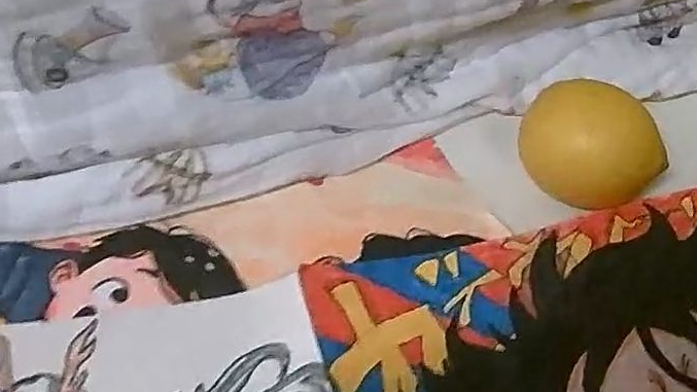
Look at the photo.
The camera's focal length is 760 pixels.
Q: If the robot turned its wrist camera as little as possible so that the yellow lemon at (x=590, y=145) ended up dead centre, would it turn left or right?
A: right
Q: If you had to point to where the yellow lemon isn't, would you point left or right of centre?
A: left
